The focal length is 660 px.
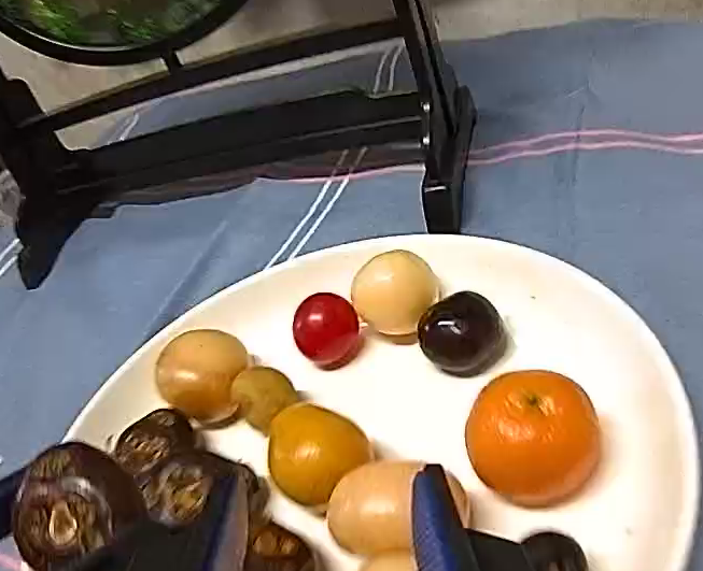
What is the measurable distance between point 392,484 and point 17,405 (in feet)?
0.88

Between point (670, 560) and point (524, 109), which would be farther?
point (524, 109)

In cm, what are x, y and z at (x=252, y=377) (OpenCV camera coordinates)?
(-4.1, 3.9, 27.3)

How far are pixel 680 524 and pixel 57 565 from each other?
0.576 feet

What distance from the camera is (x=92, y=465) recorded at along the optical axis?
0.563 ft

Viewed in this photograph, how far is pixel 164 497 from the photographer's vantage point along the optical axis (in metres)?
0.23

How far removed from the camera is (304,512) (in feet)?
0.80

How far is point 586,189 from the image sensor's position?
1.117ft

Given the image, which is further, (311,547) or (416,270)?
(416,270)

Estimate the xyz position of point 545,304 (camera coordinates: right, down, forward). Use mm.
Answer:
(80, 7, 264)

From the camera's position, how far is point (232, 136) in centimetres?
45.4

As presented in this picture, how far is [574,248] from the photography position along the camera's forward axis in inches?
12.27

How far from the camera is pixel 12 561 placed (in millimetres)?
267

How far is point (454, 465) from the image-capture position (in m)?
0.24

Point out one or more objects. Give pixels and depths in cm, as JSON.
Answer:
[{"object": "plate", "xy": [651, 370], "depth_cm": 21.1}]

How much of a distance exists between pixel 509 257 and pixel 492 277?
1.2 centimetres

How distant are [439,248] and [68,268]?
314 mm

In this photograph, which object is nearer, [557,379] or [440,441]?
[557,379]
